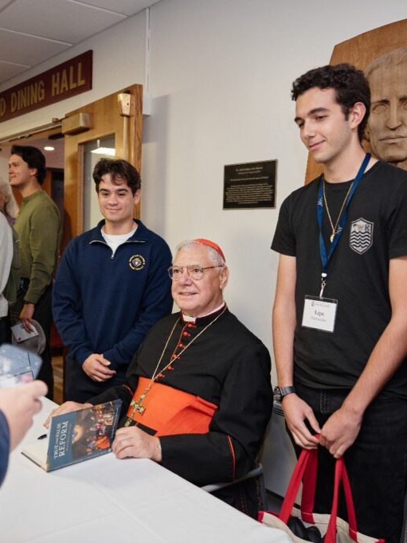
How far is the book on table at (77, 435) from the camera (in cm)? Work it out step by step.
Edges: (21, 452), (118, 423)
Physical span ≈ 26.8 cm
Apparent span = √((118 - 21)² + (452 - 423)²) = 101 px
Focal length ≈ 510 px
Depth = focal length · physical span / apparent span = 510 · 26.8 / 101 = 135.3 cm
